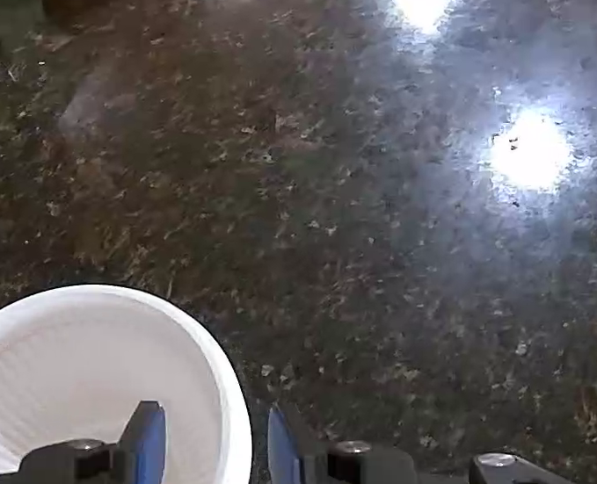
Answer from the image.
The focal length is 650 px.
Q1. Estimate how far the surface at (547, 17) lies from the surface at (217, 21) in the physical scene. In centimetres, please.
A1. 23.1 cm

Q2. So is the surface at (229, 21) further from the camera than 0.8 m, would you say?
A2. no

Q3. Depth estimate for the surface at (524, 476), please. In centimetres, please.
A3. 8.2 cm

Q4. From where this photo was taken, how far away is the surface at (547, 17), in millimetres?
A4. 412 mm

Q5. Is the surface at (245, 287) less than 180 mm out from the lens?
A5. no

